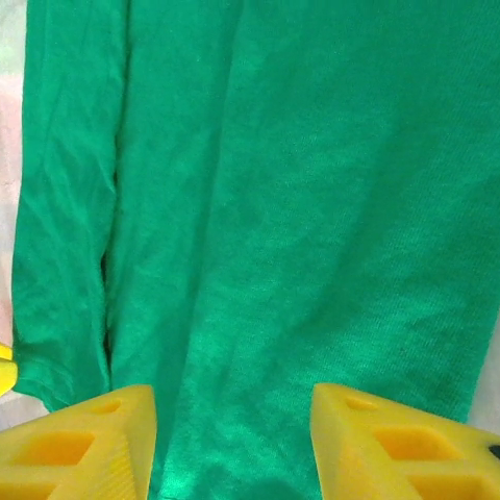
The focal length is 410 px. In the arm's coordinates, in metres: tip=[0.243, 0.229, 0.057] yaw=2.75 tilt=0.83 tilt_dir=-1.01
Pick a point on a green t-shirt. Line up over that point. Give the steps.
Green t-shirt: pixel (314, 208)
Spot straight below the gripper: (322, 365)
Gap right in the picture: about -0.001 m
Gap up in the picture: about 0.046 m
Picture right, in the arm's axes = (cos(yaw), sin(yaw)) = (cos(2.75), sin(2.75)) = (-0.924, 0.382)
Picture up, in the arm's axes = (-sin(yaw), cos(yaw)) = (-0.382, -0.924)
Move = gap right * picture right + gap up * picture up = -0.001 * (-0.924, 0.382) + 0.046 * (-0.382, -0.924) = (-0.017, -0.043) m
Goal = tip + move = (0.243, 0.229) + (-0.017, -0.043) = (0.226, 0.186) m
Length of the move = sqrt((-0.017)^2 + (-0.043)^2) = 0.046 m
Already lined up (within 0.02 m)? 0.046 >= 0.02, so no
